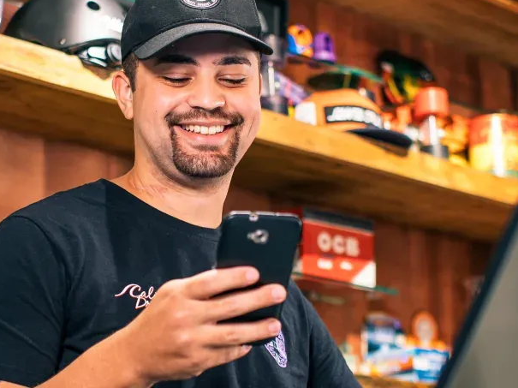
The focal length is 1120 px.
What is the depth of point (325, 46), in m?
2.445
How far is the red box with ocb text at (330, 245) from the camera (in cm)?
242.0
